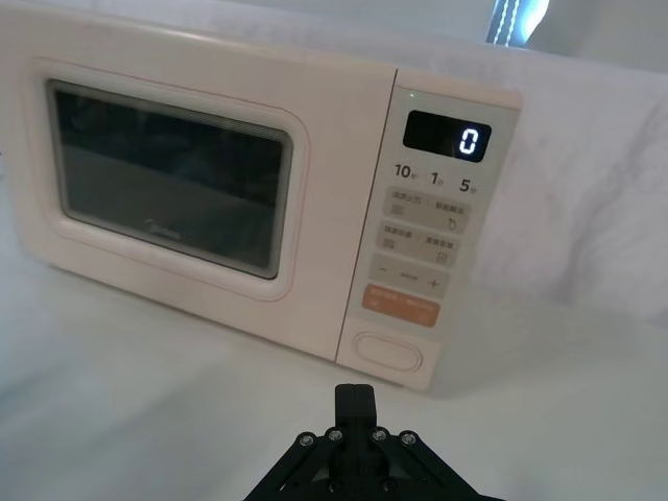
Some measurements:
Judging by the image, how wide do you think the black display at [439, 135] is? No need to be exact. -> 2 centimeters
